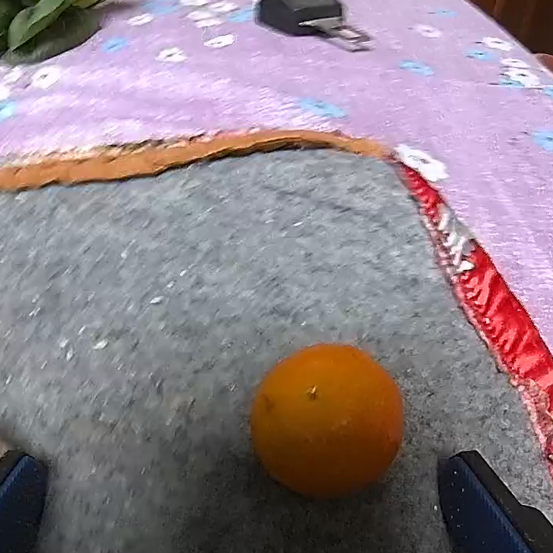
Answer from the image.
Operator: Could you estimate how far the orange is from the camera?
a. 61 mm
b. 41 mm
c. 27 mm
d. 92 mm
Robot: d
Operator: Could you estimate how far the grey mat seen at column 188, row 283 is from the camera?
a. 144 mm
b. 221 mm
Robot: a
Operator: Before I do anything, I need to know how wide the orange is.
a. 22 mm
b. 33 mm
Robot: b
